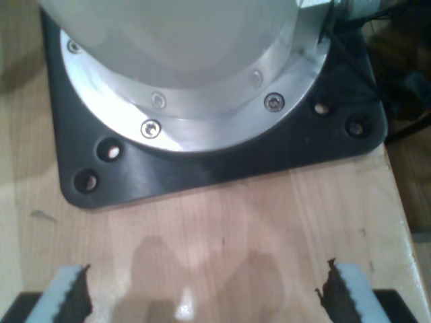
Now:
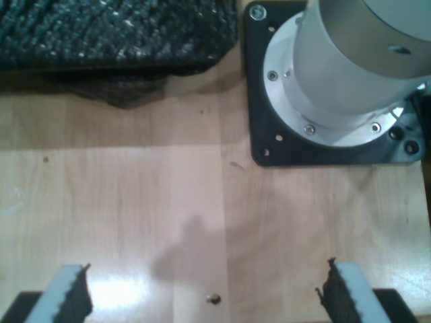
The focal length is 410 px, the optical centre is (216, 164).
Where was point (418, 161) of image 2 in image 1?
[379, 148]
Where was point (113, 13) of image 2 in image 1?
out of view
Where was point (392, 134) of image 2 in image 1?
[319, 109]
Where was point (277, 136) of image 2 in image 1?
[112, 150]
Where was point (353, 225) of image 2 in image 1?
[267, 294]
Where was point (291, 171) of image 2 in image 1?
[142, 209]
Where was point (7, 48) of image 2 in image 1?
out of view
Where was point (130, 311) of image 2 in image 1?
out of view
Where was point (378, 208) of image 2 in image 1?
[310, 252]
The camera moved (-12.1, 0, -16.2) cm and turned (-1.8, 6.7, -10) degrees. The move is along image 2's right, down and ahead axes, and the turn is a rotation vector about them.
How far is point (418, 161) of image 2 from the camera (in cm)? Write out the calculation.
In image 1: (379, 148)
Lens distortion: small
Without the rotation = (379, 148) rotated by (1.8, -6.7, 10) degrees = (327, 159)
Parallax in x = 327 − 418 = -91 px
Pixels from centre = 327 − 216 = 111 px
Depth = (focal length × move right − pixels from centre × move ahead) / parallax = (410 × (-12.1) − 111 × (-16.2)) / (-91) = (-4961 − (-1798.2)) / (-91) = -3162.8 / (-91) = 34.8 cm
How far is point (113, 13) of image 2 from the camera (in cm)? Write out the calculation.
In image 1: out of view, so can't triangulate
Depth ≈ 25.5 cm
